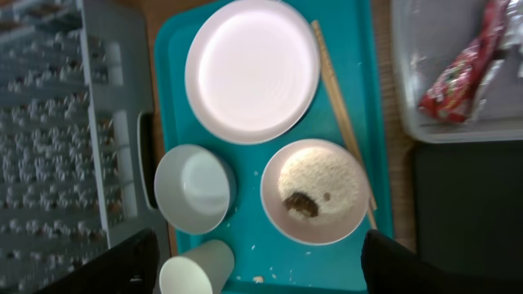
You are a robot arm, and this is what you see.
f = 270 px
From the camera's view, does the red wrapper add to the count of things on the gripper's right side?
Yes
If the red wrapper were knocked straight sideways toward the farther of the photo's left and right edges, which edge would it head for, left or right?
Left
